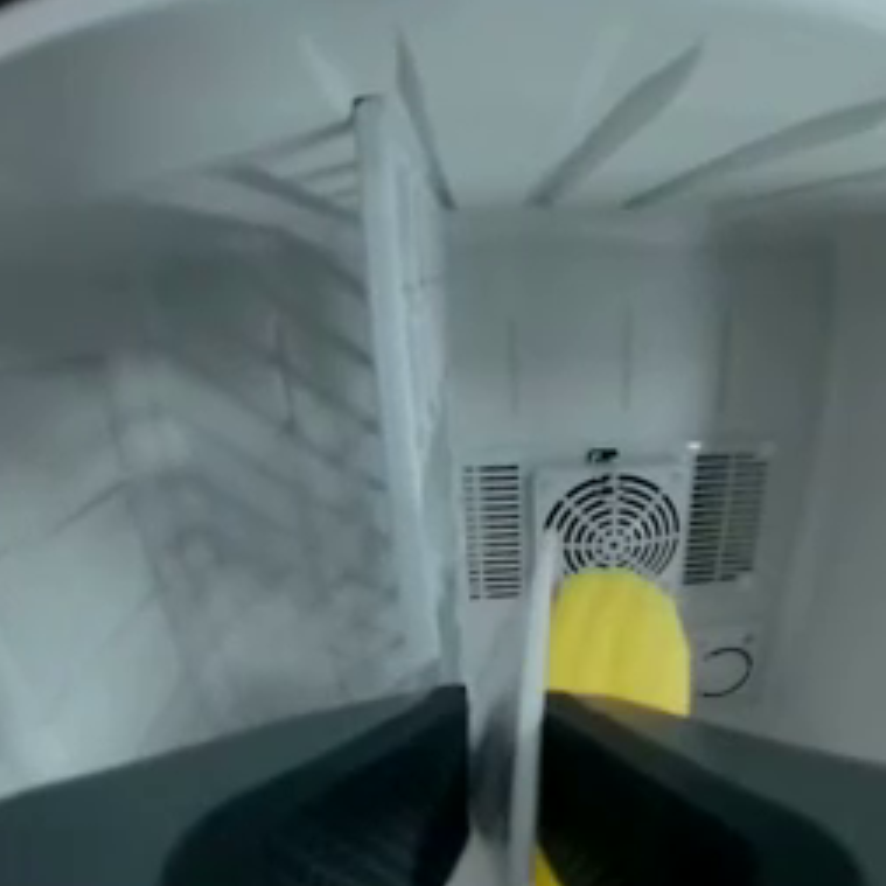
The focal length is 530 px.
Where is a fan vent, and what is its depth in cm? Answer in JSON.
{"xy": [726, 481], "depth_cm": 29.6}
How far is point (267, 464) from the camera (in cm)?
27.2
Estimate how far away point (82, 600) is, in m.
0.189
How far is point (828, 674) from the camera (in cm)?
28.1
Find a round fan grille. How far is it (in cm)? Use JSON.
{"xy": [611, 523], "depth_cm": 28.8}
